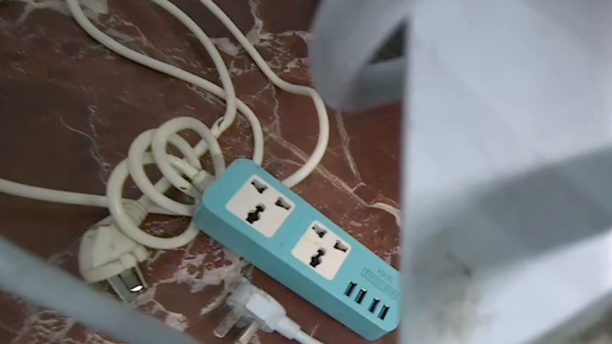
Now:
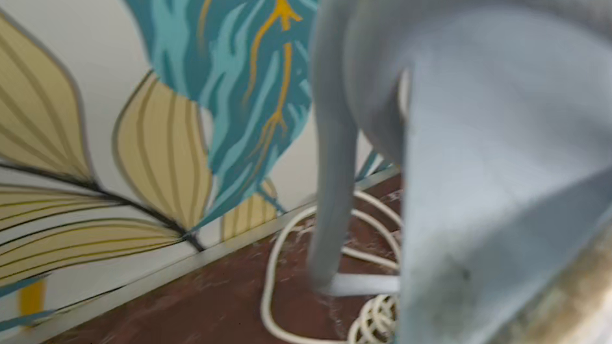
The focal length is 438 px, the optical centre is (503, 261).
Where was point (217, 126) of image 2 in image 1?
out of view
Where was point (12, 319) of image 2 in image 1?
out of view
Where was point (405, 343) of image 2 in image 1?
moved
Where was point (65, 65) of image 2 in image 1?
out of view
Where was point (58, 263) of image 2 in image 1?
out of view
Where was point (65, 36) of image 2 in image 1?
out of view
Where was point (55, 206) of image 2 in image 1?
out of view
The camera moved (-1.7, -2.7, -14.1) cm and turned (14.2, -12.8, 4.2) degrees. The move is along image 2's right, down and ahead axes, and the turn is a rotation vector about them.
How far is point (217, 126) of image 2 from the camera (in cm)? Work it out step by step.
Same point in image 1: out of view, so can't triangulate
Depth by eye ≈ 46.9 cm
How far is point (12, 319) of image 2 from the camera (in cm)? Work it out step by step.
Same point in image 1: out of view, so can't triangulate
Depth by eye ≈ 41.2 cm
